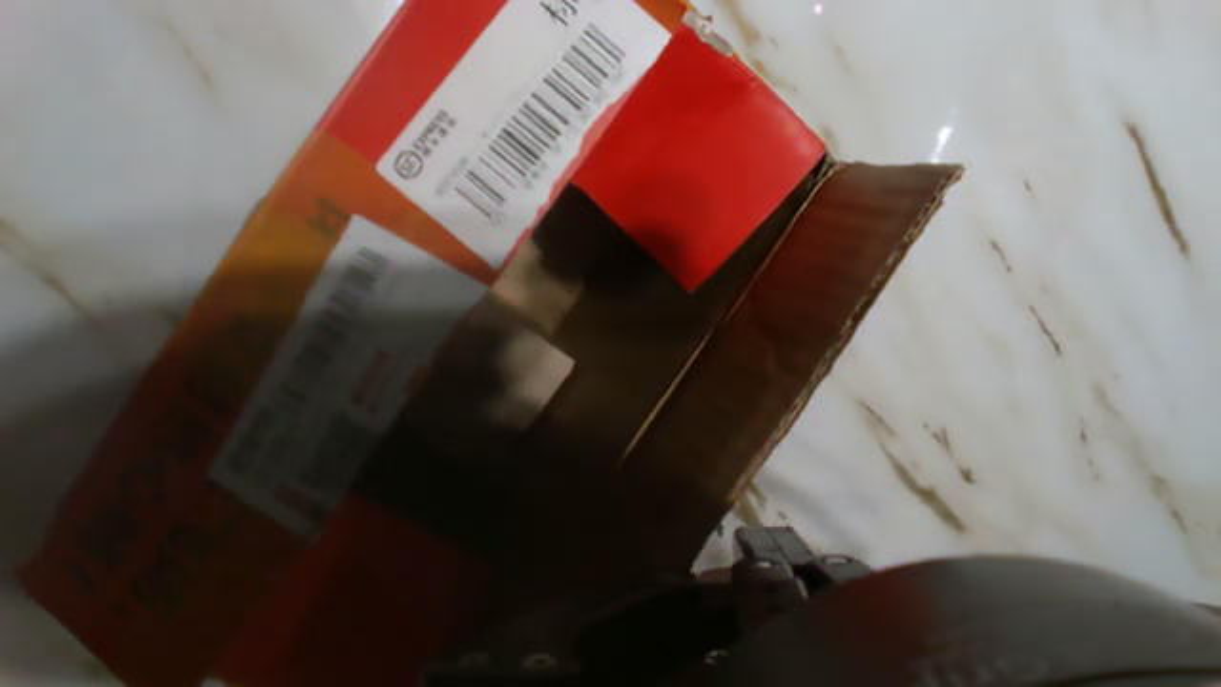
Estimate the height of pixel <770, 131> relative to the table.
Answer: Approximately 0.139 metres.
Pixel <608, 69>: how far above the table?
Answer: Approximately 0.155 metres.
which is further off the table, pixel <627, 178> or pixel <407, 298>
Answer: Pixel <407, 298>.
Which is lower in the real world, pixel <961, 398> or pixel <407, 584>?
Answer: Pixel <961, 398>.
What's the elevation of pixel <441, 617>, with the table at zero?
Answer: Approximately 0.132 metres.
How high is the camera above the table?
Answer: Approximately 0.379 metres.
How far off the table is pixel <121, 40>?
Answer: Approximately 0.000 metres.
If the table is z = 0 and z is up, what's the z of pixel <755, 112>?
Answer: Approximately 0.138 metres.
